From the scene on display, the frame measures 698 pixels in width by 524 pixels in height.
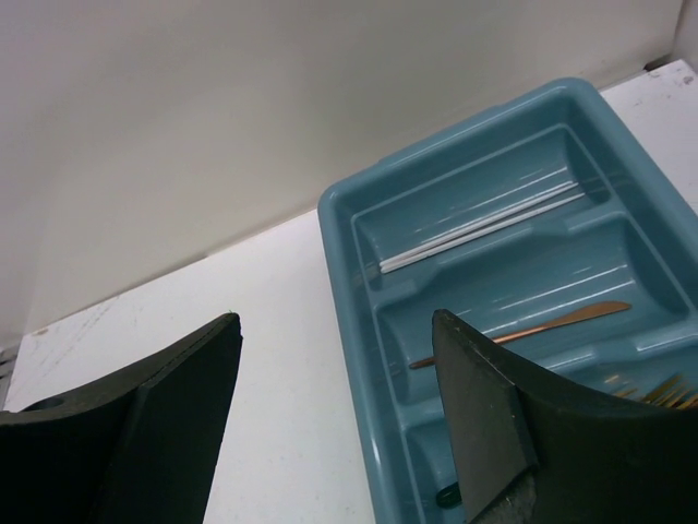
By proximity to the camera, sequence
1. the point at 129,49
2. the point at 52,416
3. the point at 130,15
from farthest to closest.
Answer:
the point at 129,49, the point at 130,15, the point at 52,416

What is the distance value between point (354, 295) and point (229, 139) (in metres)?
0.235

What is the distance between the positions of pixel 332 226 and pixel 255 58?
0.180 metres

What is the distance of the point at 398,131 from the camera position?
1.720 ft

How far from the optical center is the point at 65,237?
58.1 centimetres

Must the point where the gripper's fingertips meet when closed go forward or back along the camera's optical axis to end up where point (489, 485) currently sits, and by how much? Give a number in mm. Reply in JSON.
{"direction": "back", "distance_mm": 60}

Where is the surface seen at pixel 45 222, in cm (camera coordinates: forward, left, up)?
(55.0, 39.5, 5.5)

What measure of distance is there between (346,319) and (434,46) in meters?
0.289

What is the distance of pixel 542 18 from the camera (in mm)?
428

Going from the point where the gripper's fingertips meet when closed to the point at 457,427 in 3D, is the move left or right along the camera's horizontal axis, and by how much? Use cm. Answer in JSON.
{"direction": "right", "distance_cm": 3.4}

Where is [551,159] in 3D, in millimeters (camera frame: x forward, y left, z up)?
(456, -213, 112)

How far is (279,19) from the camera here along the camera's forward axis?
0.387 m

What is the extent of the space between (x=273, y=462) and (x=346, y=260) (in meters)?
0.237

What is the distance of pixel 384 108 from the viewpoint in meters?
0.492

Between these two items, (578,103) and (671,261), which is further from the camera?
(578,103)

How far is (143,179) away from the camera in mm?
520

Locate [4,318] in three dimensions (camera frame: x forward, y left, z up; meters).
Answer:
(0.727, 0.591, -0.091)

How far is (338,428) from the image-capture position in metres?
0.455

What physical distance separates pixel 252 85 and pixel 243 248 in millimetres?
260

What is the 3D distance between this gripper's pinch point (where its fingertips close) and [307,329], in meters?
0.385

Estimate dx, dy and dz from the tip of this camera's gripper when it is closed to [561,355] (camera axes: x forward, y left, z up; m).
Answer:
(0.180, -0.167, -0.050)

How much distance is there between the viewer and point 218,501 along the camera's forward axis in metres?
0.479

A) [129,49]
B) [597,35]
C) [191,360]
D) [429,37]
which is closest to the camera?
[191,360]

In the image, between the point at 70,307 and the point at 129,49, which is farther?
the point at 70,307

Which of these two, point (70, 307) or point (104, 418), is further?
point (70, 307)

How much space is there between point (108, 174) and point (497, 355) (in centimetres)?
53.0

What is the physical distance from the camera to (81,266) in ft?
2.106
